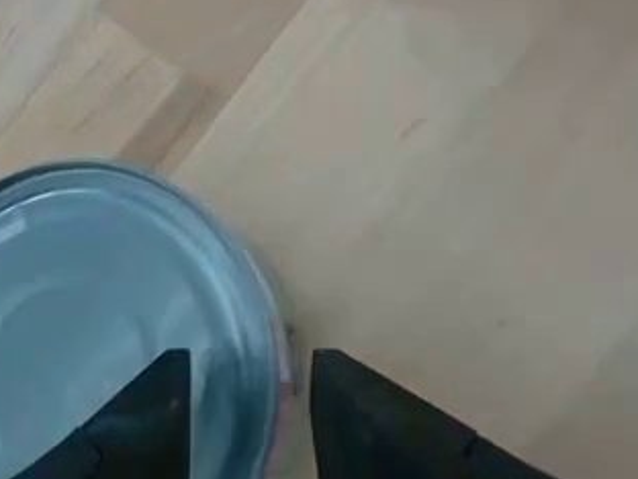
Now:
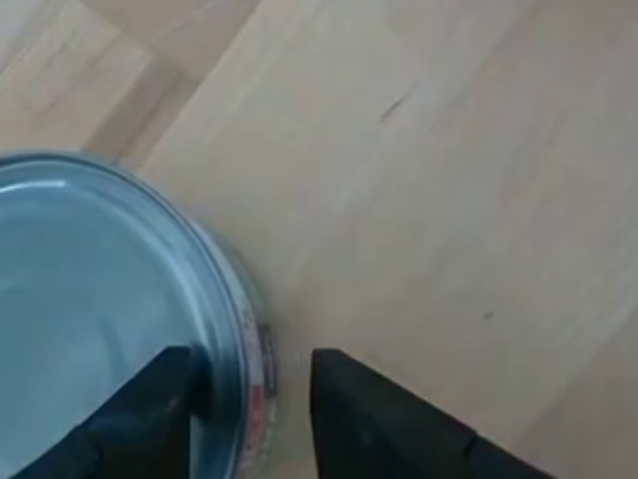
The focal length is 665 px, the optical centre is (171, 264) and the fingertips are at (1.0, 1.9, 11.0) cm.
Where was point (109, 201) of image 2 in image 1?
[144, 206]
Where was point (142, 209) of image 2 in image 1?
[176, 214]
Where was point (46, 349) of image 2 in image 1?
[87, 344]
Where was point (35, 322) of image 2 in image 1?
[78, 318]
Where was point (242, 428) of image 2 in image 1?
[271, 429]
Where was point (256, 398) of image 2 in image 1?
[283, 399]
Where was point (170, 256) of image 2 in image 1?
[204, 259]
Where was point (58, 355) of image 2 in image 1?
[93, 350]
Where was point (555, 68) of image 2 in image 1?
[562, 95]
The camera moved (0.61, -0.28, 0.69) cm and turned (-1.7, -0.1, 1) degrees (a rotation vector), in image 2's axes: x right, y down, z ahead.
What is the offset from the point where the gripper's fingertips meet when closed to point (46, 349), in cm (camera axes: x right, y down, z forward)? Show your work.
In image 1: (87, 344)
Lens distortion: small
With the camera's turn undone = (87, 344) rotated by (1.7, 0.1, -1) degrees = (90, 325)
Parallax in x = 90 - 46 = 44 px
Pixels from centre = 90 - 171 = -81 px
Depth = (focal length * move right - pixels from centre * move ahead) / parallax = (665 * 0.61 - (-81) * 0.69) / 44 = (405.65 - (-55.89)) / 44 = 461.54 / 44 = 10.5 cm
Right of the camera = (x - centre x) * depth / focal length = (46 - 171) * 10.5 / 665 = -2.0 cm
Down from the camera = (y - centre y) * depth / focal length = (349 - 264) * 10.5 / 665 = 1.3 cm
From the fingertips = (right, down, depth) - fingertips = (-2.0, 1.3, 10.5) - (1.0, 1.9, 11.0) = (-3.0, -0.6, -0.5) cm
Between the fingers? maybe
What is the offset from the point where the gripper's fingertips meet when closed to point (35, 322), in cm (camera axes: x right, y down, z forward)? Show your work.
In image 1: (78, 318)
Lens distortion: small
With the camera's turn undone = (78, 318) rotated by (1.7, 0.1, -1) degrees = (80, 300)
Parallax in x = 80 - 35 = 45 px
Pixels from centre = 80 - 171 = -91 px
Depth = (focal length * move right - pixels from centre * move ahead) / parallax = (665 * 0.61 - (-91) * 0.69) / 45 = (405.65 - (-62.79)) / 45 = 468.44 / 45 = 10.4 cm
Right of the camera = (x - centre x) * depth / focal length = (35 - 171) * 10.4 / 665 = -2.1 cm
Down from the camera = (y - centre y) * depth / focal length = (322 - 264) * 10.4 / 665 = 0.9 cm
From the fingertips = (right, down, depth) - fingertips = (-2.1, 0.9, 10.4) - (1.0, 1.9, 11.0) = (-3.1, -1.0, -0.6) cm
Between the fingers? maybe
